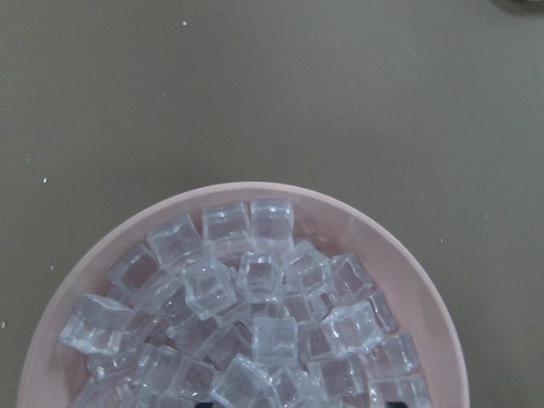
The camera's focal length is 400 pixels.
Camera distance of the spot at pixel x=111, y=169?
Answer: About 277 mm.
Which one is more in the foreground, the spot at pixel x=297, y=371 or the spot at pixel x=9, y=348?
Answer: The spot at pixel x=297, y=371.
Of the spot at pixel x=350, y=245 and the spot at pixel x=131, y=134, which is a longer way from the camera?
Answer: The spot at pixel x=131, y=134.
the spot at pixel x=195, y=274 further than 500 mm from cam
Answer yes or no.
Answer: No.
